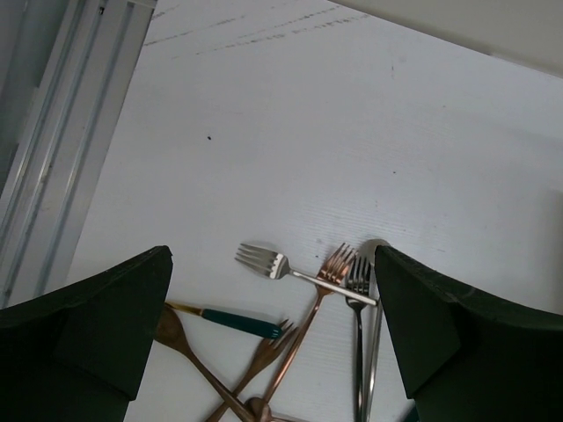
- distance from camera to the silver fork at column 274, row 265 (centimetres)?
- 37.3 centimetres
- Along the viewing direction, how far away is the metal rail at column 53, row 158 (centimetres)?
- 36.8 centimetres
- The copper fork at column 333, row 268 — depth (centimetres)?
- 38.4 centimetres
- how far away is the spot at column 471, row 46 from the camera in this shot
(in centimetres)
- 45.2 centimetres
- I need to know which of the spot at column 546, row 286 and the spot at column 425, row 355 is farther from the camera.
- the spot at column 546, row 286
- the depth at the spot at column 276, row 221 (centimetres)?
- 38.3 centimetres
- I'd like to know the distance between the spot at column 430, row 274 and the silver fork at column 274, row 265. (in centimetres)
- 27.6 centimetres
